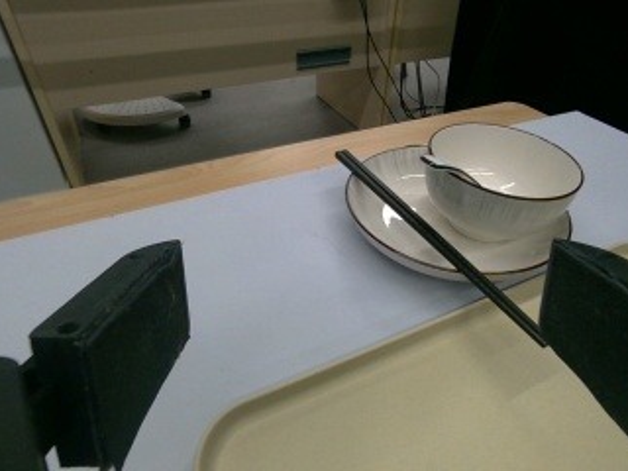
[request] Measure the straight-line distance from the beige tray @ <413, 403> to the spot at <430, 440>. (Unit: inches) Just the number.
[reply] 0.9
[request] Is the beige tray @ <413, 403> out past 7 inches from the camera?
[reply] yes
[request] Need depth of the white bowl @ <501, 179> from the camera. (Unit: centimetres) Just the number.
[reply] 36.3
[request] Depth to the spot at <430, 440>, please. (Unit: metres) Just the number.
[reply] 0.222
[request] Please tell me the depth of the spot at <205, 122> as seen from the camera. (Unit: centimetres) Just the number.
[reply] 188.9
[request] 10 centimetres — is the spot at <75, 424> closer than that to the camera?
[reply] yes
